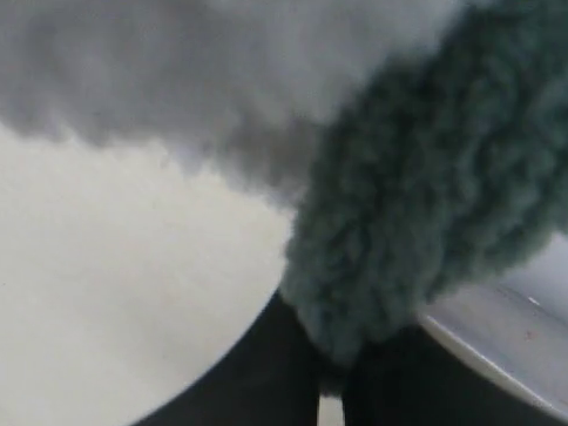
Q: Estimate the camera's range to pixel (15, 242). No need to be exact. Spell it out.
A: Twenty-three centimetres
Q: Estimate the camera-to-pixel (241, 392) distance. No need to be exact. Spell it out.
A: Seven centimetres
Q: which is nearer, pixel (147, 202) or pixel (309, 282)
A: Pixel (309, 282)
